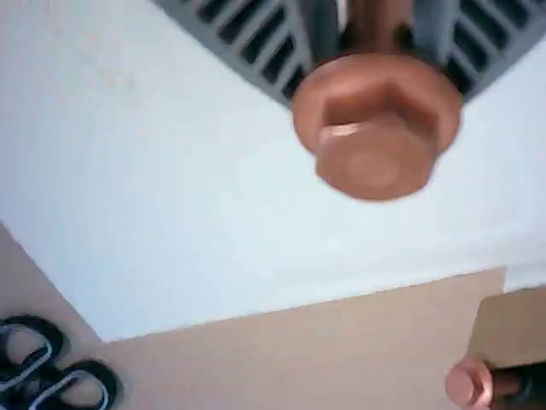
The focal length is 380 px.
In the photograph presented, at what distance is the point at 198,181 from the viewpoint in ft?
0.654

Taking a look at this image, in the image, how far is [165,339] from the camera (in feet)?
0.768

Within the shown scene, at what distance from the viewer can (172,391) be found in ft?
0.792

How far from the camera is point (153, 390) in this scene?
240 mm

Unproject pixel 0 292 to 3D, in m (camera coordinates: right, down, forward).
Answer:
(-0.157, 0.051, 0.222)

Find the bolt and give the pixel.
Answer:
(375, 129)

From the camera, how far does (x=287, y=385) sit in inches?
9.42

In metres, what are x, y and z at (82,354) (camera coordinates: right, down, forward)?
(-0.114, 0.089, 0.231)

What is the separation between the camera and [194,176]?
0.649ft

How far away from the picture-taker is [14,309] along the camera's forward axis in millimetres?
225

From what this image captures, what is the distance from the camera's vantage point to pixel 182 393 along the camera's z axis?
0.242 m
